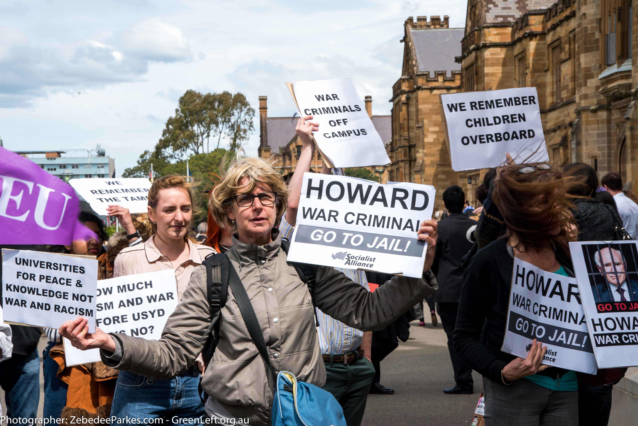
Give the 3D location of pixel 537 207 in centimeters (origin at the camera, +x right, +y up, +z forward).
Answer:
(91, 2, 285)

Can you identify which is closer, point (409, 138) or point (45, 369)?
point (45, 369)

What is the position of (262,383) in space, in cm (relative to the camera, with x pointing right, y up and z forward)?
(-21, -64, 255)

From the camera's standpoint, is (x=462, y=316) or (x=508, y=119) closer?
(x=462, y=316)

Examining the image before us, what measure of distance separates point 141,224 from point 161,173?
53858 mm

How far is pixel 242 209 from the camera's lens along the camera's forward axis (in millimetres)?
2812

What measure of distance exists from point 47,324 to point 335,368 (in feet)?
4.92

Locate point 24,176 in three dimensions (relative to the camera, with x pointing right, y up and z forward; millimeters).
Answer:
(-1377, 170, 3195)

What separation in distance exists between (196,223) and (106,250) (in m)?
17.6

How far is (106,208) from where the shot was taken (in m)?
5.71

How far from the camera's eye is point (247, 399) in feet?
8.26

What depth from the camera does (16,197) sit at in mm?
3172

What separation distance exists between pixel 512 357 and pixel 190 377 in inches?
66.1

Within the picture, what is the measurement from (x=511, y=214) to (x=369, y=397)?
455 centimetres

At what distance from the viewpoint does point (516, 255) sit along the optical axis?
2984 mm

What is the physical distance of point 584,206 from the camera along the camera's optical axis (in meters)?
4.09

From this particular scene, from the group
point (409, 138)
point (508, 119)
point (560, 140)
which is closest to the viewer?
point (508, 119)

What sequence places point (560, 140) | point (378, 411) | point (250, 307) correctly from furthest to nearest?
point (560, 140) → point (378, 411) → point (250, 307)

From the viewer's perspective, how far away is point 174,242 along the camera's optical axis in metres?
4.15

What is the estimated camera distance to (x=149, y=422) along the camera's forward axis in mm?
3482

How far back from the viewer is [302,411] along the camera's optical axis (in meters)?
2.46

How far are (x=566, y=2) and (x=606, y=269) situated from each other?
2688cm

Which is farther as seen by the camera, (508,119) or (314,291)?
(508,119)
